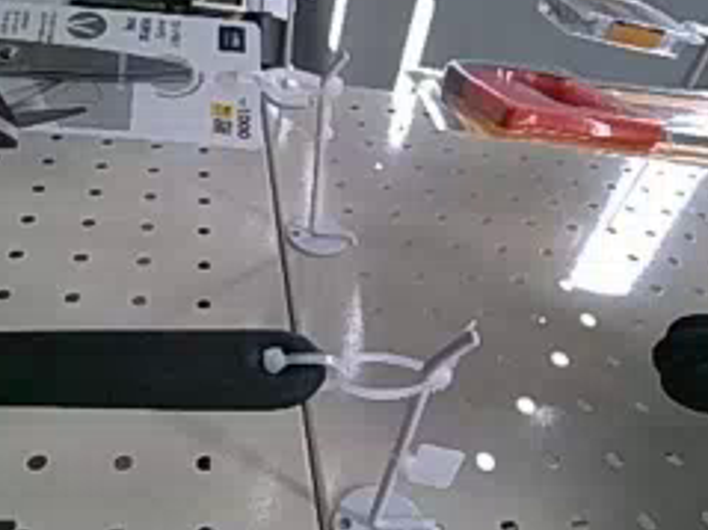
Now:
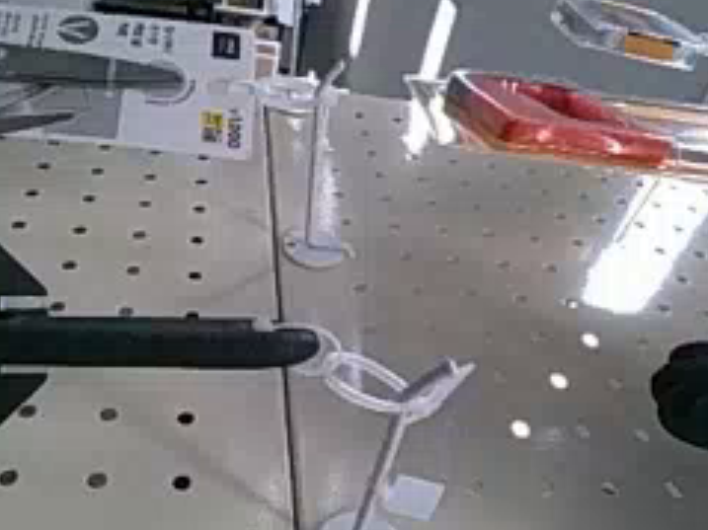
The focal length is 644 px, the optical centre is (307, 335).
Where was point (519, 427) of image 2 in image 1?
[525, 404]
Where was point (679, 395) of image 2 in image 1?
[679, 365]
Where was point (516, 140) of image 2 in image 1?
[515, 127]
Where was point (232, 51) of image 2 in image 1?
[238, 45]
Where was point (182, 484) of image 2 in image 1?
[204, 464]
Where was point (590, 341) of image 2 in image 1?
[589, 321]
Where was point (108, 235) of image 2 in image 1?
[117, 227]
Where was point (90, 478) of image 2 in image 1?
[116, 461]
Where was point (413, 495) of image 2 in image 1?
[435, 464]
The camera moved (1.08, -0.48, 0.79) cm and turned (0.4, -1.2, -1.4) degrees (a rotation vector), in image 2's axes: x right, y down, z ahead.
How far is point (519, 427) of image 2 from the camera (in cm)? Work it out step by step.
Match in image 1: (525, 404)
Lens distortion: small
With the camera's turn undone = (525, 404) rotated by (-0.4, 1.2, 1.4) degrees = (538, 415)
Disparity in x = 538 − 519 = 19 px
Pixels from centre = 538 − 307 = 231 px
Depth = (focal length × move right − pixels from centre × move ahead) / disparity = (644 × 1.08 − 231 × 0.79) / 19 = (695.52 − 182.49) / 19 = 513.03 / 19 = 27.0 cm
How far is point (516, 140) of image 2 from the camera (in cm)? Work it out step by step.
Match in image 1: (515, 127)
Lens distortion: small
With the camera's turn undone = (515, 127) rotated by (-0.4, 1.2, 1.4) degrees = (535, 136)
Disparity in x = 535 − 516 = 19 px
Pixels from centre = 535 − 307 = 228 px
Depth = (focal length × move right − pixels from centre × move ahead) / disparity = (644 × 1.08 − 228 × 0.79) / 19 = (695.52 − 180.12) / 19 = 515.4 / 19 = 27.1 cm
